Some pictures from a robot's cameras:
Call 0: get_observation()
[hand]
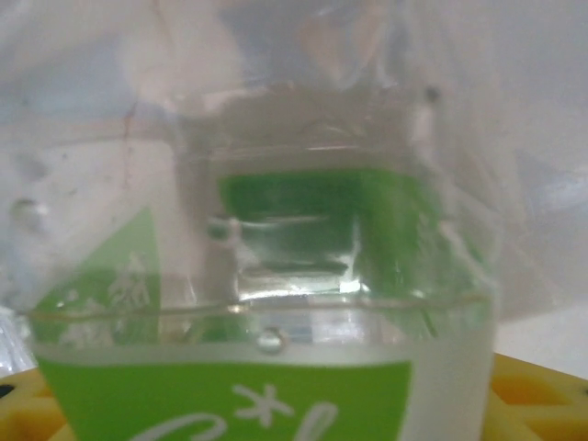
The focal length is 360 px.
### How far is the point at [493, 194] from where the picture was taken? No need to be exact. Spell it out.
eighty millimetres

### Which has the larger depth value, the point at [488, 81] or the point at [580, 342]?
the point at [580, 342]

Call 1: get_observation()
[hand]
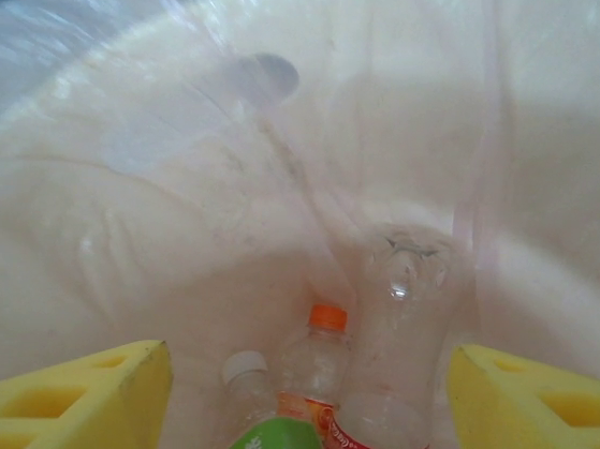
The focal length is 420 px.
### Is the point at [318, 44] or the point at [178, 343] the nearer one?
the point at [318, 44]

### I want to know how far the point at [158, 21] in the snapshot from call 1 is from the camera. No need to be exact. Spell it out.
one hundred forty-two millimetres

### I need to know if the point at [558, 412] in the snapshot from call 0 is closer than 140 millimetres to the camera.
yes

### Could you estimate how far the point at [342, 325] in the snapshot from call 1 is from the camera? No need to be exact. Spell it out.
three hundred thirty-one millimetres

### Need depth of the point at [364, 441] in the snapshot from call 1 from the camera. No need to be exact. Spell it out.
two hundred forty-six millimetres

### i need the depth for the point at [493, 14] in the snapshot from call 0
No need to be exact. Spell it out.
sixty-seven millimetres

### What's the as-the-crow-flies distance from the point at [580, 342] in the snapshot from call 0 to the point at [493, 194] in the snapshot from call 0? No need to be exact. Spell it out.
fifty-four millimetres

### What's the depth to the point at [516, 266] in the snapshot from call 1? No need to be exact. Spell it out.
two hundred seventeen millimetres

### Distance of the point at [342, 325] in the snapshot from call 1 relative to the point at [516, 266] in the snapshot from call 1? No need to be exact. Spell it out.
one hundred fifty millimetres

